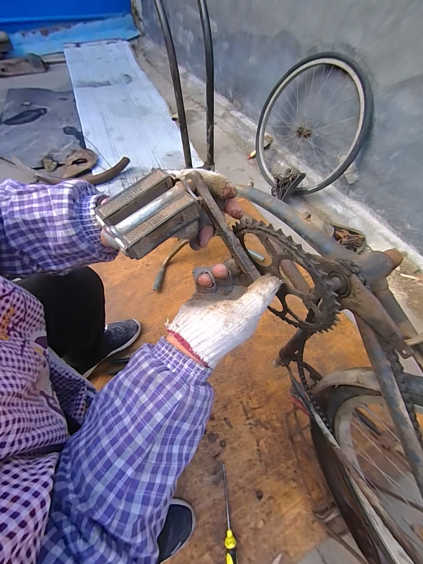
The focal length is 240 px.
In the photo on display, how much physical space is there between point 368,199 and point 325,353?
0.829 meters

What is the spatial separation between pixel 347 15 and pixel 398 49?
281 millimetres

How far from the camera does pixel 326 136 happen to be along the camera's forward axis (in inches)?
47.40

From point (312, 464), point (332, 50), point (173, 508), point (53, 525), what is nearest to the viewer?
point (53, 525)

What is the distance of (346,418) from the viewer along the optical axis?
0.480 metres

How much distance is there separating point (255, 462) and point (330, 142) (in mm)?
1430

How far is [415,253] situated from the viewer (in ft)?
3.517

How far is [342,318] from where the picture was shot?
947 millimetres

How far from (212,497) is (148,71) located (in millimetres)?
2925

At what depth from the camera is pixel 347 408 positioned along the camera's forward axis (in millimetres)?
443

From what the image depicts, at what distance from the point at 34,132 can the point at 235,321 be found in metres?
2.006

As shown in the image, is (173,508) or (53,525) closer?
(53,525)

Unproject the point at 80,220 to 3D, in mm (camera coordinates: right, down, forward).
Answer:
(-161, -76, 290)

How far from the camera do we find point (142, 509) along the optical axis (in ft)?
0.648

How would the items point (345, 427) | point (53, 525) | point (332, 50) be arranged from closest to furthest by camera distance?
point (53, 525)
point (345, 427)
point (332, 50)

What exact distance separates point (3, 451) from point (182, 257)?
0.918m

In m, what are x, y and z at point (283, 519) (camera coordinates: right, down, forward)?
(0.190, 0.621, 0.618)

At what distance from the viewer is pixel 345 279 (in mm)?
297

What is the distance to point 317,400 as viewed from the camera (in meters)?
0.518

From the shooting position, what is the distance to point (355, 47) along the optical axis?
99.6 centimetres

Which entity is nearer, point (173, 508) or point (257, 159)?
point (173, 508)

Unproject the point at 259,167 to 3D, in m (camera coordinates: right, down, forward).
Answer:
(0.301, -0.721, 1.488)

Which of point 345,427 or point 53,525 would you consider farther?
point 345,427
